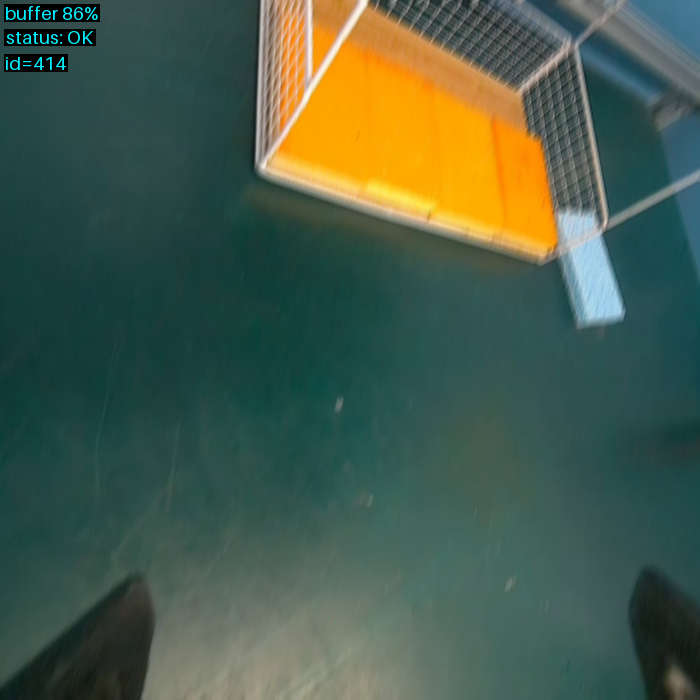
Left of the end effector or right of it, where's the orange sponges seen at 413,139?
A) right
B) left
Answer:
A
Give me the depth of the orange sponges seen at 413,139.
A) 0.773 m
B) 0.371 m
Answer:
B
